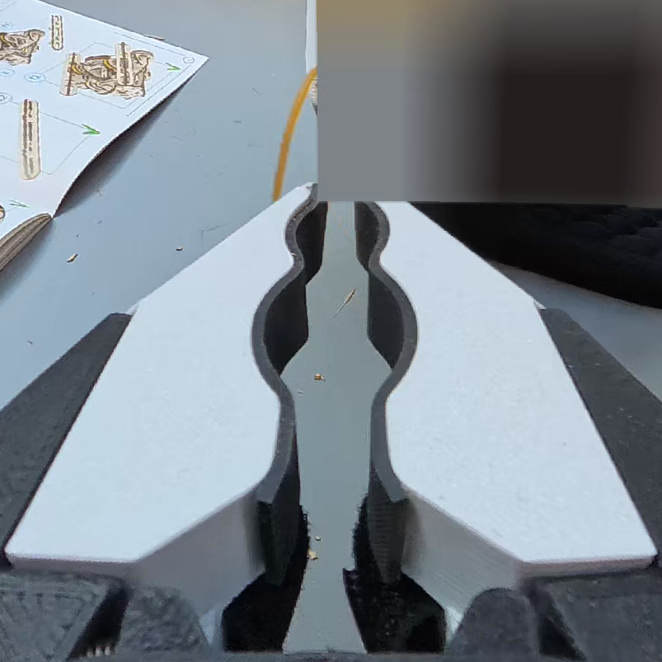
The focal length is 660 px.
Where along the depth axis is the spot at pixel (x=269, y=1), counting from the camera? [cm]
42.5
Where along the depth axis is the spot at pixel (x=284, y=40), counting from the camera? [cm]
39.8
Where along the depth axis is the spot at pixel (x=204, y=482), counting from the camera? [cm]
7.5
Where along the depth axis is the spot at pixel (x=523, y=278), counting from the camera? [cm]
30.6
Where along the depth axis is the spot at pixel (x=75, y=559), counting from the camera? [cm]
6.9
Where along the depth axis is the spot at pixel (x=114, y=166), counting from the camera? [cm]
30.9
